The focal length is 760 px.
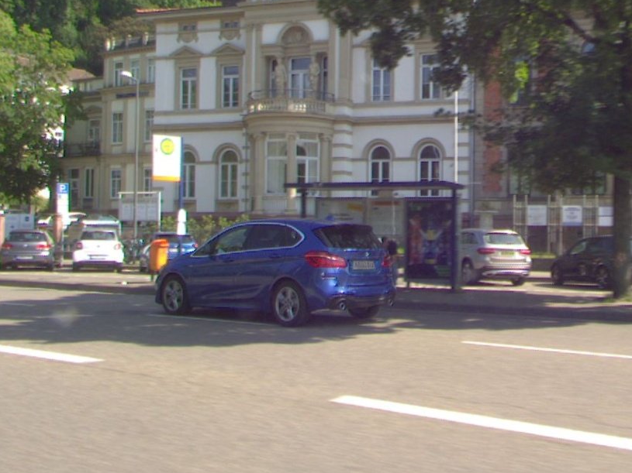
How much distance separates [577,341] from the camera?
9360 mm

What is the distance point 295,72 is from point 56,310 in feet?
85.5

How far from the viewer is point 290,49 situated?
37970mm

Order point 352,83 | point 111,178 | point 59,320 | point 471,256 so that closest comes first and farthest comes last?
point 59,320 < point 471,256 < point 352,83 < point 111,178

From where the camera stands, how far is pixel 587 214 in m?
29.7

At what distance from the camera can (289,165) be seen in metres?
35.5

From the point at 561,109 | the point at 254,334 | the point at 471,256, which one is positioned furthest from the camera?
the point at 471,256

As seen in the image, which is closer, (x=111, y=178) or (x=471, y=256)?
(x=471, y=256)

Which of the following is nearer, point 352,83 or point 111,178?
point 352,83

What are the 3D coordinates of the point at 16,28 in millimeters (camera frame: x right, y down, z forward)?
(-21282, -14660, 59274)

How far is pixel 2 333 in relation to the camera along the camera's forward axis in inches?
416

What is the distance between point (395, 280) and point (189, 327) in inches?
117

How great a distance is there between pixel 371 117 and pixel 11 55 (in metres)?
35.1

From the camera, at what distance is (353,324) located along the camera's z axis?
37.2 ft

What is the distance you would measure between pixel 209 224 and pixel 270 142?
593 cm

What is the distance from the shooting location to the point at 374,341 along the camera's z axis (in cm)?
963

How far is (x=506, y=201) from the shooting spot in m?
33.6

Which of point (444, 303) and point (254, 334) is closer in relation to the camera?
point (254, 334)

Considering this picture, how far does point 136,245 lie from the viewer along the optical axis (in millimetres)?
32732

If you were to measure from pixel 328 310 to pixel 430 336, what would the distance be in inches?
62.8

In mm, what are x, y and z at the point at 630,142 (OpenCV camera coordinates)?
(5446, -1558, 12525)

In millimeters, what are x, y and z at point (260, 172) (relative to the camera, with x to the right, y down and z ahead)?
(-2454, -2874, 36111)

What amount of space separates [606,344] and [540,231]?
2463cm
